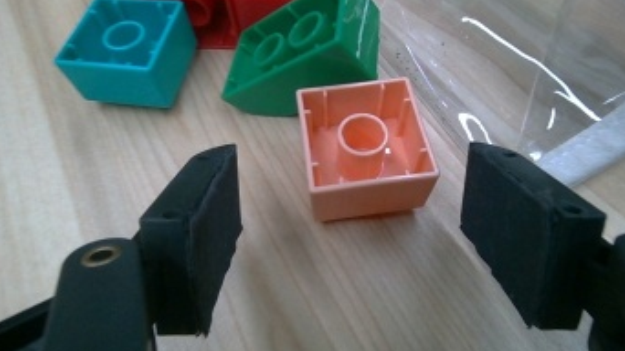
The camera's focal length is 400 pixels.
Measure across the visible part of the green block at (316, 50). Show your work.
Physical span ≈ 5.6 cm
Endpoints: (232, 103), (379, 11)
Span in pixels = √((379 - 232)² + (103 - 11)²) = 173 px
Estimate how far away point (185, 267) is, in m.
0.063
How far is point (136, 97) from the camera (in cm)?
13.0
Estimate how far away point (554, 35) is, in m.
0.152
